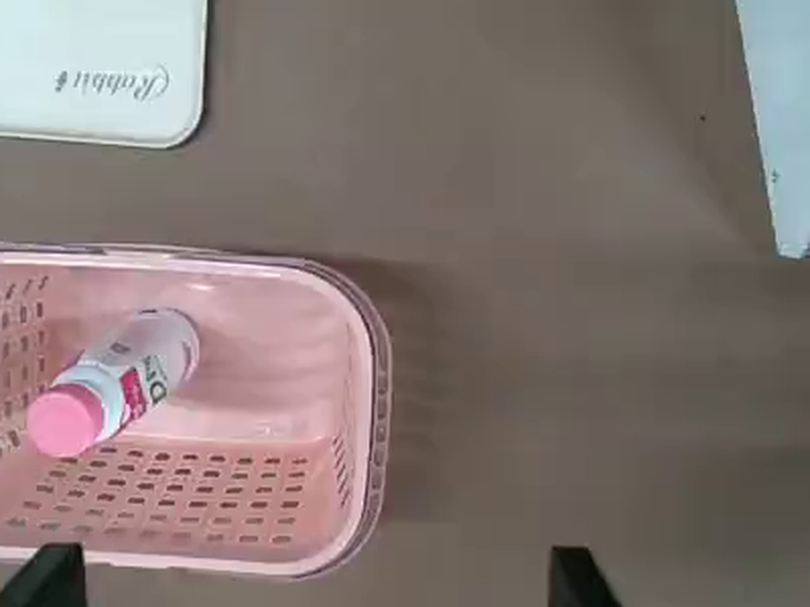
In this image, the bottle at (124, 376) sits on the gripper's left.
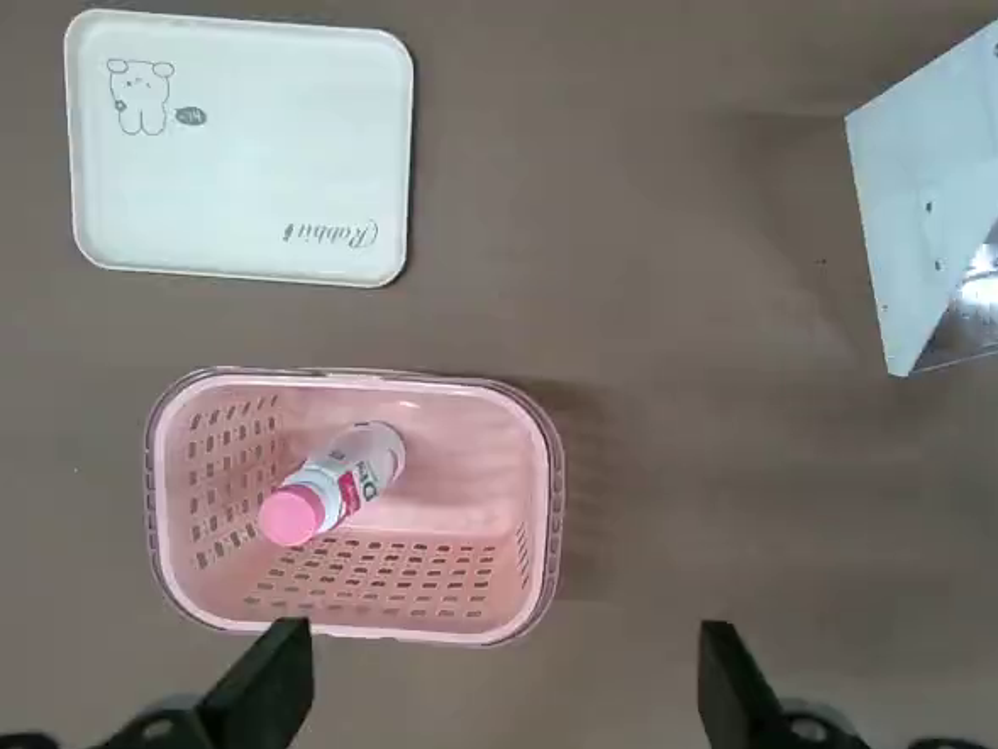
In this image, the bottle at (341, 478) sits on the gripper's left.
